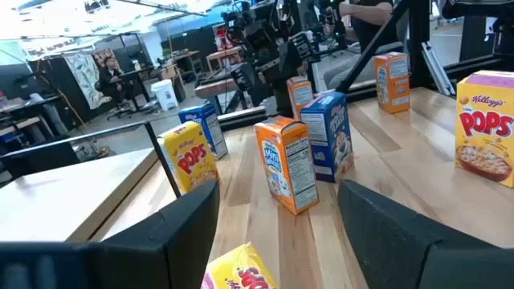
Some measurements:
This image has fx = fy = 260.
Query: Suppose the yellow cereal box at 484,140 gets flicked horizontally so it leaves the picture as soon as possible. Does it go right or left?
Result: Right.
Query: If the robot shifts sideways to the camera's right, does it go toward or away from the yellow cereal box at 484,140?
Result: Toward.
